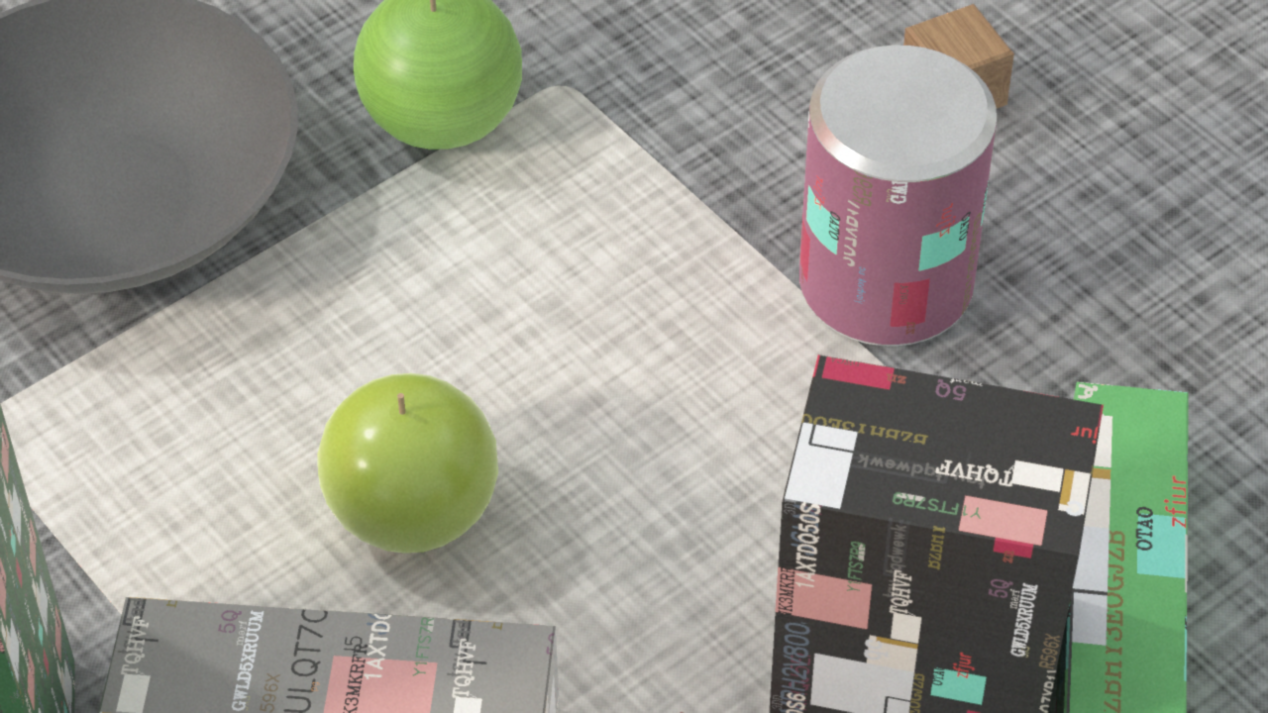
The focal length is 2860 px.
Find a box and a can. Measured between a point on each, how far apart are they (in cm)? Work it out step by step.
Box: at (927, 544), depth ≈ 95.5 cm
Can: at (895, 193), depth ≈ 111.5 cm
Offset in the image plane ≈ 12.6 cm
Depth offset = 111.5 - 95.5 = 16.0 cm
Straight-line distance = sqrt(offset in the image plane^2 + depth offset^2) = sqrt(12.6^2 + 16.0^2) = 20.4 cm
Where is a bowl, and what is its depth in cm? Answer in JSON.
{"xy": [132, 139], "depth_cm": 126.4}
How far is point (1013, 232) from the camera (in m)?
1.234
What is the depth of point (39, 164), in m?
1.254
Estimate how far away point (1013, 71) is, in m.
1.294
